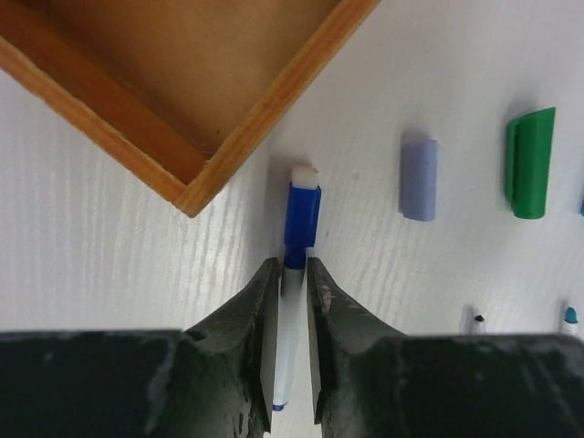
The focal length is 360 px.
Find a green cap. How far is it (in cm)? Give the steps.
Pixel: (530, 132)
Edge pixels: (521, 217), (532, 114)
Size in the image = √((532 - 521)² + (217 - 114)²) = 104 px
True size ≈ 4.0 cm
Depth = focal length · true size / size in the image = 360 · 4.0 / 104 = 13.8 cm
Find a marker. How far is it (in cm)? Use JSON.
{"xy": [303, 192], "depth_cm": 13.2}
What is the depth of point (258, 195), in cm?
14.2
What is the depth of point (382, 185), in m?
0.143
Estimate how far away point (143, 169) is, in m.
0.092
